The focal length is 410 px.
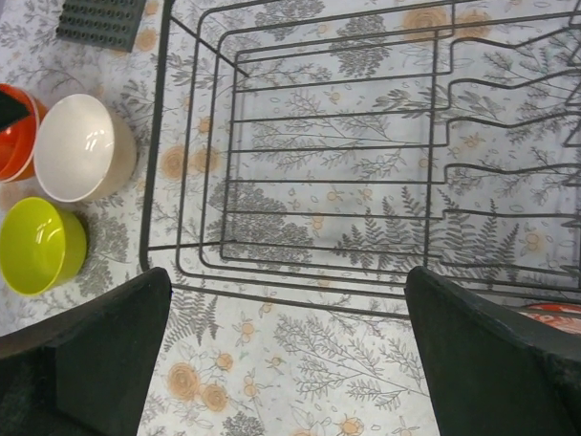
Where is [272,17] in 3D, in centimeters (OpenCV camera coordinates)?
(-1.8, -20.9, 43.5)

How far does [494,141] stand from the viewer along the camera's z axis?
347 mm

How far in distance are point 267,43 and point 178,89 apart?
11.6cm

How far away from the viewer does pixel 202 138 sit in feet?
1.491

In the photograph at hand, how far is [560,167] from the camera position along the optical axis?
1.072ft

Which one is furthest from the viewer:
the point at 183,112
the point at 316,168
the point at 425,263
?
the point at 183,112

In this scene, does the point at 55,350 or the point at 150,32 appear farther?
the point at 150,32

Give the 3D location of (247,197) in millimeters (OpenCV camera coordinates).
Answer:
(-44, -21, 428)

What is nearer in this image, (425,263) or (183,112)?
(425,263)

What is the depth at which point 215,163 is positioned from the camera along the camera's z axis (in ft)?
1.462

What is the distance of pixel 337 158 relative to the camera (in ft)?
1.298

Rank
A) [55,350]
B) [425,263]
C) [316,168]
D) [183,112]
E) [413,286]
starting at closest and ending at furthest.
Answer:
1. [55,350]
2. [413,286]
3. [425,263]
4. [316,168]
5. [183,112]

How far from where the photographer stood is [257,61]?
0.409m

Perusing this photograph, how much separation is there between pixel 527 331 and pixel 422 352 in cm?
5.0

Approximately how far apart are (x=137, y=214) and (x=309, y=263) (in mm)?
218

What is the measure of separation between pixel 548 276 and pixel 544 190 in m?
0.069

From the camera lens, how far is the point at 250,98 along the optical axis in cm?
43.6

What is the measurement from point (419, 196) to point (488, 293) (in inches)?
3.89

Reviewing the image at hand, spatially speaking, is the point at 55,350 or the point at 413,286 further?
the point at 413,286

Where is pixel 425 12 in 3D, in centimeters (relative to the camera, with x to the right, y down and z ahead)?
(12.3, -18.6, 37.7)

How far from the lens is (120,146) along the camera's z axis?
431mm

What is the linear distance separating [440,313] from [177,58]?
17.77 inches

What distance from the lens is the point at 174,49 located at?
1.571ft
